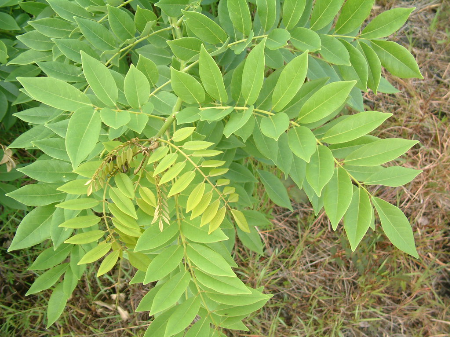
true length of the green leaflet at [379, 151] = 0.072m
